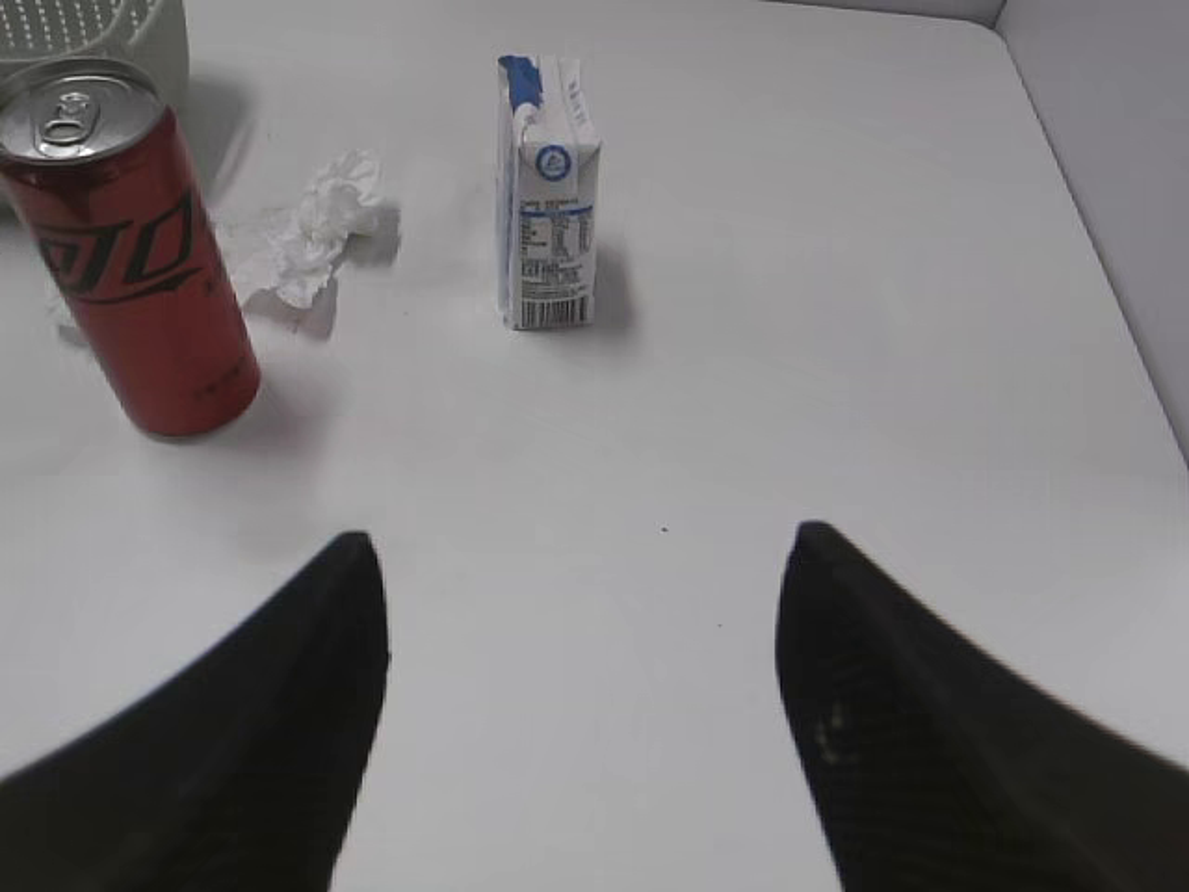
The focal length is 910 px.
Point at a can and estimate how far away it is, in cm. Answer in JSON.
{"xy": [97, 171], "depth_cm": 27.5}
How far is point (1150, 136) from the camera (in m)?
0.46
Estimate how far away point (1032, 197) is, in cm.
52.1
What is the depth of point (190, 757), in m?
0.07
